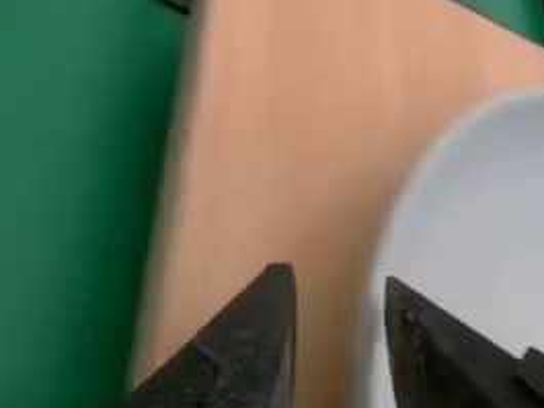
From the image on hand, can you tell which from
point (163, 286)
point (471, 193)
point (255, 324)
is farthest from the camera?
point (471, 193)

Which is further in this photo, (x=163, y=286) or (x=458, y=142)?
(x=458, y=142)

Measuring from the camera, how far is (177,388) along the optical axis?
0.065m

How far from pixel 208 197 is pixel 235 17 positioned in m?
0.047

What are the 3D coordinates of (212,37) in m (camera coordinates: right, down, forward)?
(-0.013, -0.037, 0.145)

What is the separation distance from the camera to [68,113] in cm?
16.5

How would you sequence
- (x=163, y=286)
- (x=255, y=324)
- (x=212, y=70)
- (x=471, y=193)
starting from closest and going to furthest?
(x=255, y=324) < (x=163, y=286) < (x=212, y=70) < (x=471, y=193)

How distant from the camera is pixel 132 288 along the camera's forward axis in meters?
0.156

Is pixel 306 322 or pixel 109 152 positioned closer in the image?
pixel 306 322

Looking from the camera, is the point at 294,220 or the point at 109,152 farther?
the point at 109,152

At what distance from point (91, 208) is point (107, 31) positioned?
0.054 metres

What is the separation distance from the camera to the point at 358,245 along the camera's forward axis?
14.5 cm

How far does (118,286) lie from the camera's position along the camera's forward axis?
154 millimetres

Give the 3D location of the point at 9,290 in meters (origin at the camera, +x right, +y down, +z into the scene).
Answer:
(-0.056, 0.018, 0.141)

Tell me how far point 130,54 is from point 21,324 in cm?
8.0

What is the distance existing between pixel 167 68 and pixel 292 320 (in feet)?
0.386

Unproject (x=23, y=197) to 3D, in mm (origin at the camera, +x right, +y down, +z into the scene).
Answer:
(-57, -2, 151)

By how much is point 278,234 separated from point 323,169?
2.2 centimetres

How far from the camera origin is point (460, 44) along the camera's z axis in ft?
0.640

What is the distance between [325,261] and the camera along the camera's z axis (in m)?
0.138

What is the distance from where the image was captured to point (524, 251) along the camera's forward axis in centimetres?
17.5

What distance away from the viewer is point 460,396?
0.072 m
